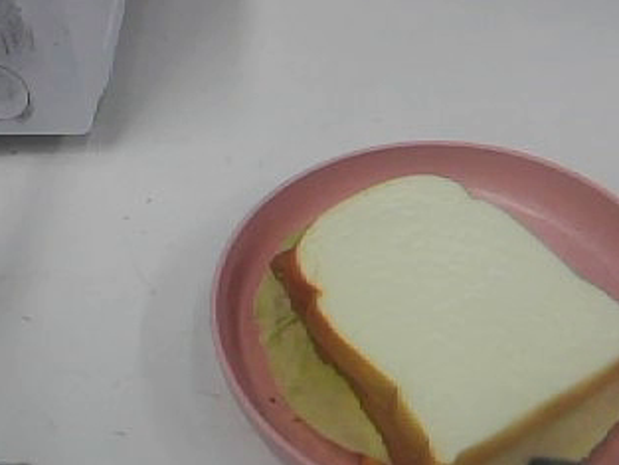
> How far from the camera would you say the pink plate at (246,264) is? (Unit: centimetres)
about 45.1 centimetres
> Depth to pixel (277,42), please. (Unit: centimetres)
about 61.9 centimetres
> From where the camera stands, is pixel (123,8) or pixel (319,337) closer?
pixel (319,337)
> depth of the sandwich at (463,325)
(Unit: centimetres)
about 39.6 centimetres
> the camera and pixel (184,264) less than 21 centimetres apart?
nope
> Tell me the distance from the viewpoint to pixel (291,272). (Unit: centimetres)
about 42.3 centimetres
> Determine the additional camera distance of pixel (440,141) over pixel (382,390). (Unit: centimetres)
about 12.0 centimetres
